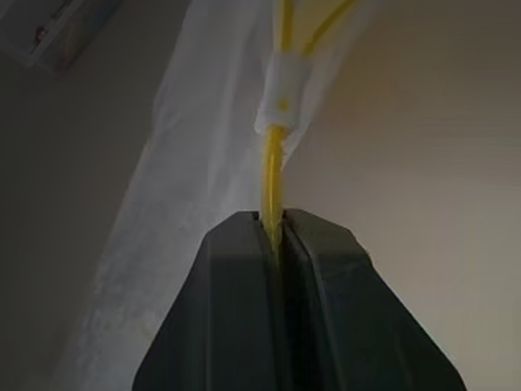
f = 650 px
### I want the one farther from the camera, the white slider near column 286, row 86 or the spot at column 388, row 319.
white slider near column 286, row 86

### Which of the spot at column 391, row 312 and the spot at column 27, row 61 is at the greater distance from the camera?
spot at column 27, row 61

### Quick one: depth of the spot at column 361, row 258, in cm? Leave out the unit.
8.0

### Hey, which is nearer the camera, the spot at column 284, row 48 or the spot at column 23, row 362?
spot at column 284, row 48

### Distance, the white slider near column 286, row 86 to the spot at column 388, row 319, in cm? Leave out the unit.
4.5

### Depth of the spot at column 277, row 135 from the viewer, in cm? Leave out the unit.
10.3

